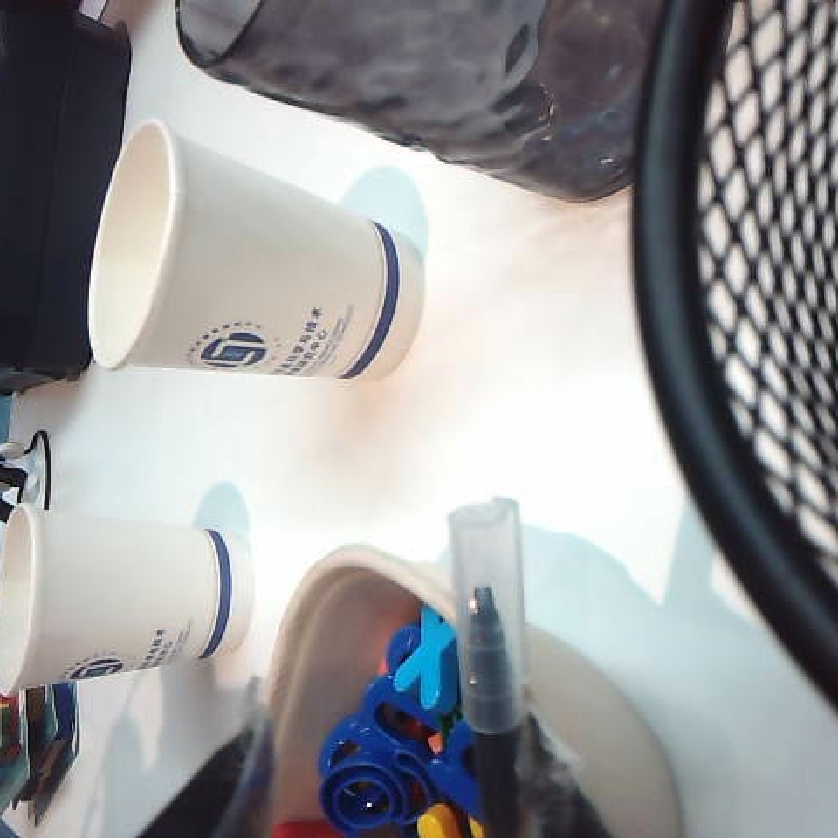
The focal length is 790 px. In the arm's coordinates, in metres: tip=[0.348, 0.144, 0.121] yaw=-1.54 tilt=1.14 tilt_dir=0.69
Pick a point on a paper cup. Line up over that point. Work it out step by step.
Paper cup: pixel (224, 269)
Going straight down, the gripper lands at: (806, 697)
Gap right in the picture ≈ -0.110 m
Gap up in the picture ≈ 0.101 m
Picture right, in the arm's axes = (cos(yaw), sin(yaw)) = (cos(-1.54), sin(-1.54)) = (0.031, -1.000)
Picture up, in the arm's axes = (-sin(yaw), cos(yaw)) = (1.000, 0.031)
Move = gap right × picture right + gap up × picture up = -0.110 × (0.031, -1.000) + 0.101 × (1.000, 0.031) = (0.098, 0.113) m
New position = tip + move = (0.348, 0.144) + (0.098, 0.113) = (0.446, 0.257) m
Length of the move = √(0.098² + 0.113²) = 0.150 m
Lined up to begin with (within 0.02 m)? 0.150 ≥ 0.02, so no
